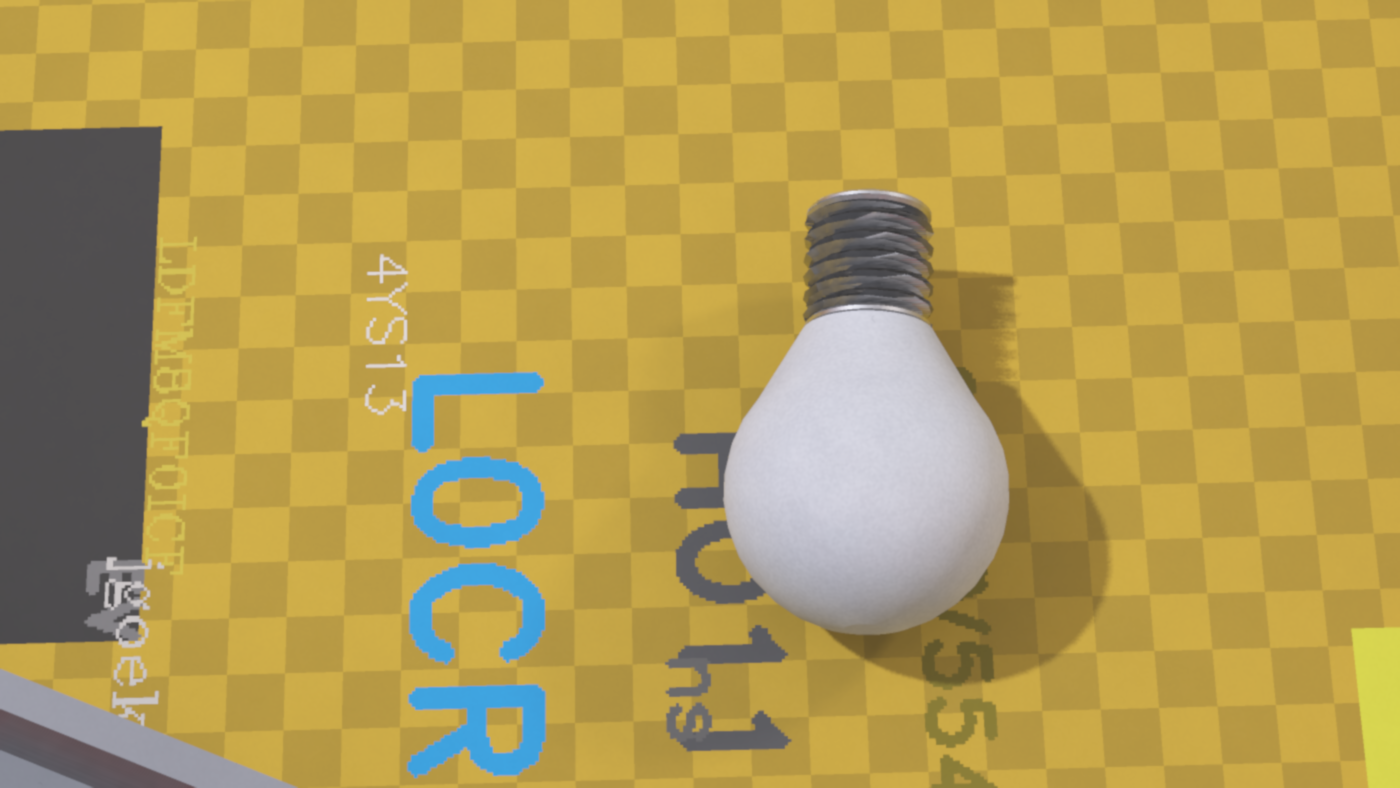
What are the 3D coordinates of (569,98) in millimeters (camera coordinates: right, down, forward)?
(-28, -63, 568)

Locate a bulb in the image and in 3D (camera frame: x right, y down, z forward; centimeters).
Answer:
(867, 438), at (3.1, 0.8, 48.5)

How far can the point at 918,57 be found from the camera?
1.871 feet

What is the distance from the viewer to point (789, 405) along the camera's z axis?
494mm

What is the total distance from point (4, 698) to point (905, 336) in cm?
17.8

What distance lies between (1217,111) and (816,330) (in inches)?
4.53

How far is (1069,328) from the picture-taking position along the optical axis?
0.550 meters

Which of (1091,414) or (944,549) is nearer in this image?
(944,549)

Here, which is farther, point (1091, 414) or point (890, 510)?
point (1091, 414)

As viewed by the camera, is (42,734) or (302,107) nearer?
(42,734)

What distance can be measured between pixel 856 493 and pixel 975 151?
110 mm

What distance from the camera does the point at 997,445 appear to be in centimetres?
50.1

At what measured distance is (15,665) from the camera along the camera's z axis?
528mm

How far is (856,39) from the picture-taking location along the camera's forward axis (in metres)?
0.572

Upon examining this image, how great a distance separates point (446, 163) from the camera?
1.848 feet

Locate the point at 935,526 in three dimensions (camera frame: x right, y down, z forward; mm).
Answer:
(43, 24, 485)

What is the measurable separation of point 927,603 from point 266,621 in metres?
0.134

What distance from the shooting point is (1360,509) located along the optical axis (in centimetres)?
53.6
